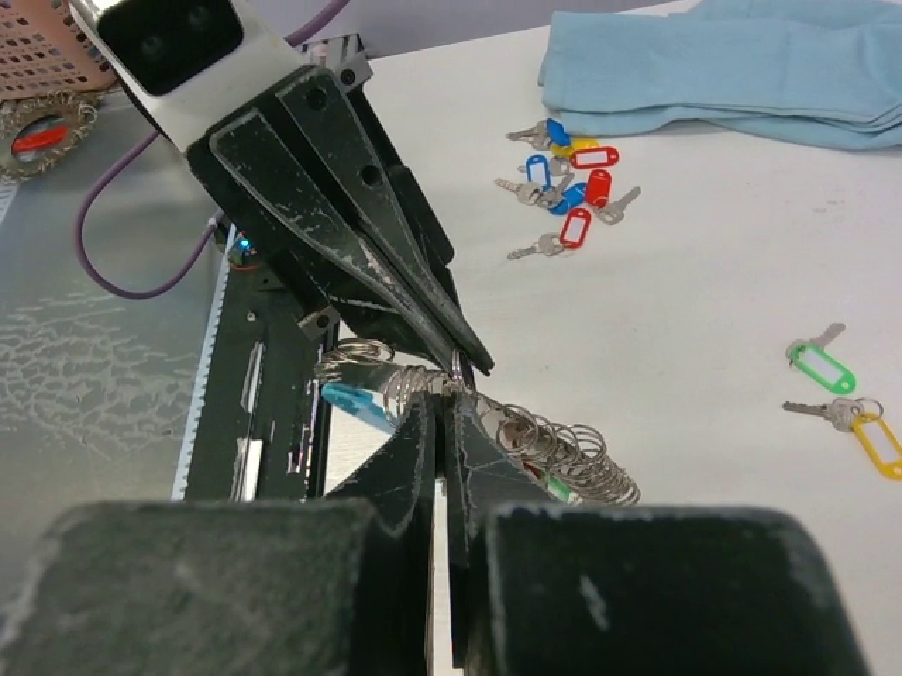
1. Side offset from my fingertips to the green tag at (809, 358) (inches)? Tell me briefly.
Approximately 11.1 inches right.
2. So how far away from us is the green tag at (809, 358) in this picture (inches)? Tell me briefly.
Roughly 16.7 inches.
